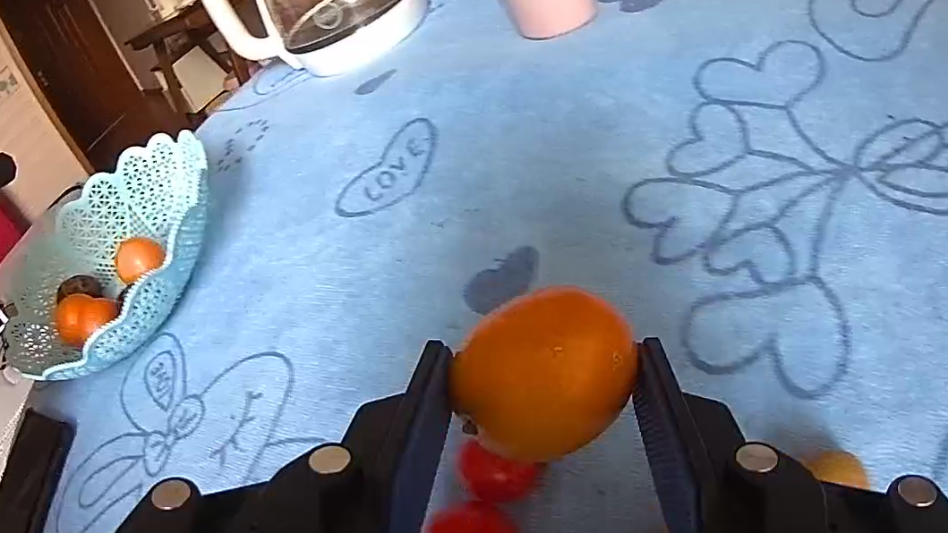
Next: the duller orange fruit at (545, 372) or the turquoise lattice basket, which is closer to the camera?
the duller orange fruit
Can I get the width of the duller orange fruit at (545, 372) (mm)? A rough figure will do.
roughly 37 millimeters
